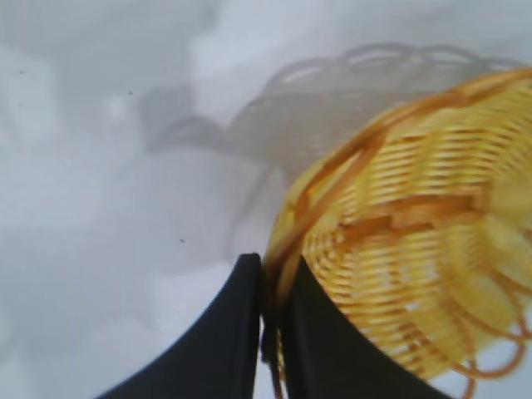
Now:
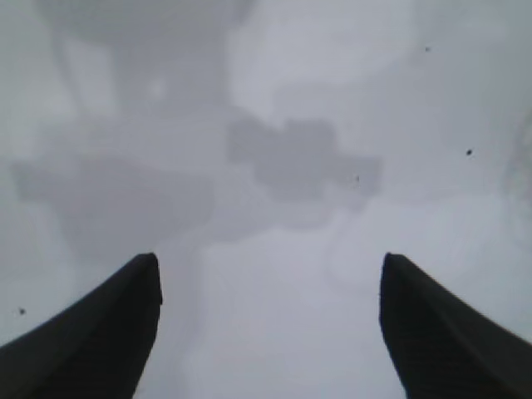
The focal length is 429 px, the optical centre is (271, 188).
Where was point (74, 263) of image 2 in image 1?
out of view
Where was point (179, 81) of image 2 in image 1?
out of view
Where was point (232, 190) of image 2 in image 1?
out of view
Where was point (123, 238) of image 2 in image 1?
out of view
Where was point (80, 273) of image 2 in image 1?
out of view
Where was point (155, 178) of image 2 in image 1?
out of view
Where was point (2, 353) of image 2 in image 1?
on the gripper
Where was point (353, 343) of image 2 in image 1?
out of view
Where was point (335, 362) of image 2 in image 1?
out of view
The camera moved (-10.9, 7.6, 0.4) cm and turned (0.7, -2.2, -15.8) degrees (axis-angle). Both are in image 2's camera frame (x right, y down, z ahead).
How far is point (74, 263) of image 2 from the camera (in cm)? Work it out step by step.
Match in image 1: out of view, so can't triangulate
Depth by eye ≈ 21.7 cm
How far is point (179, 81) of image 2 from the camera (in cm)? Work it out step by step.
Match in image 1: out of view, so can't triangulate
Depth by eye ≈ 19.0 cm
